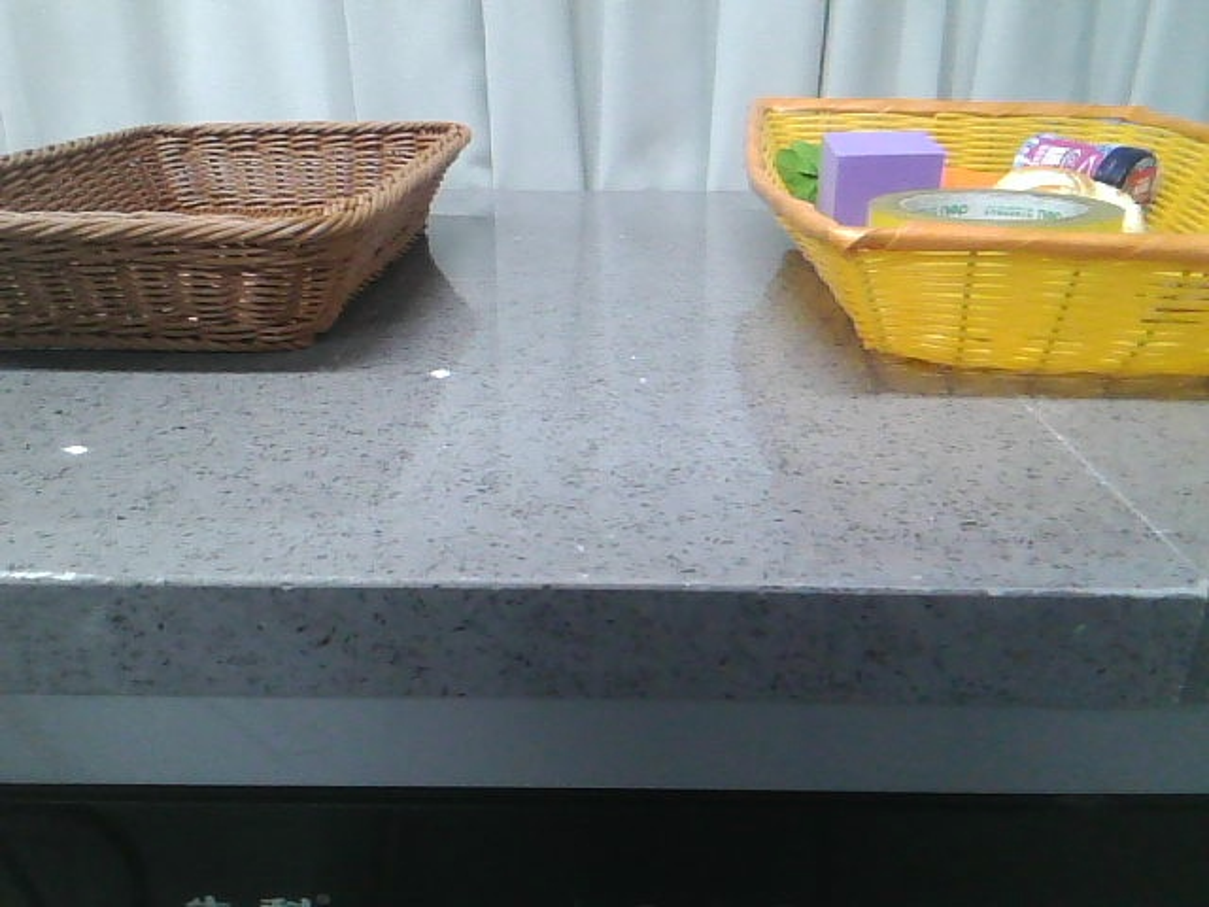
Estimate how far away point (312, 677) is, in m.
0.263
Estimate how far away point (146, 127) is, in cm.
82.2
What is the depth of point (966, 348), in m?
0.373
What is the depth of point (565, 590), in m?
0.252
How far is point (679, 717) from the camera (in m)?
0.291
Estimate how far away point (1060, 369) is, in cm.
37.7
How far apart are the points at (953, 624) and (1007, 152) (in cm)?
54.3
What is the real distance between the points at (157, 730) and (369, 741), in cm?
6.7
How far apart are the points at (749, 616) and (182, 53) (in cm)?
80.2
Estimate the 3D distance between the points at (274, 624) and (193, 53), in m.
0.739
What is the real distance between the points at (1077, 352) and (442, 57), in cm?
61.4
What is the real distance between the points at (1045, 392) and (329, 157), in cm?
51.3
